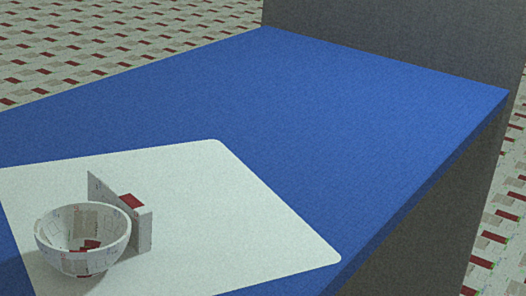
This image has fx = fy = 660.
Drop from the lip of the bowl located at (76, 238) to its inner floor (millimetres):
38
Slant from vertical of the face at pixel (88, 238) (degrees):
38
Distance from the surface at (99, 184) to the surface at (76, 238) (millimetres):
62
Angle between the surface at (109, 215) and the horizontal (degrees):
80
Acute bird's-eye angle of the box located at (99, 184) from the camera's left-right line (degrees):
49
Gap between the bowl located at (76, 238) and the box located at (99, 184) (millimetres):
6
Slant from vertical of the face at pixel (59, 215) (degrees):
9
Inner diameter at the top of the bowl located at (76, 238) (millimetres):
77
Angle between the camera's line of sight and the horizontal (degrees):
25
